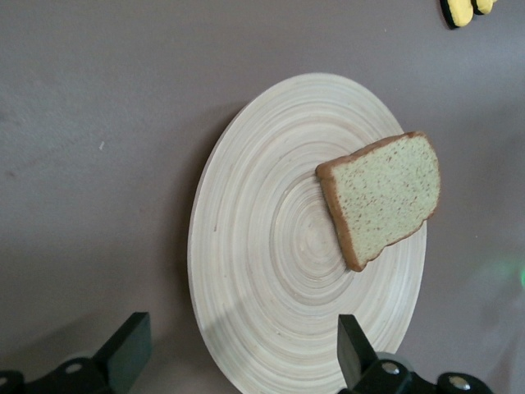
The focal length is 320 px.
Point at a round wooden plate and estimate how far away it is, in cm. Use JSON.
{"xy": [272, 285], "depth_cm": 27.0}
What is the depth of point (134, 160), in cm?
21.7
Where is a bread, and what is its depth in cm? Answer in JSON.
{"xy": [380, 189], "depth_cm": 32.0}
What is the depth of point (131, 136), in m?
0.216
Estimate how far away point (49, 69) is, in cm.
18.8
